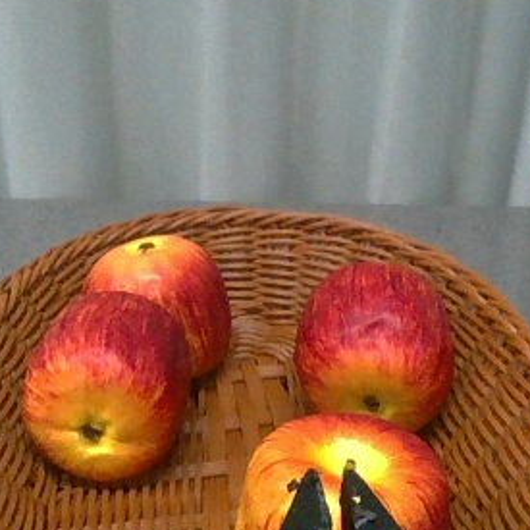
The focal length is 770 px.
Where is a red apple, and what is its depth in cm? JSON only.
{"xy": [172, 270], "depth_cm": 34.6}
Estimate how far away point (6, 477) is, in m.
0.294
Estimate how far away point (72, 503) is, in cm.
31.1
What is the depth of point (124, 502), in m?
0.312
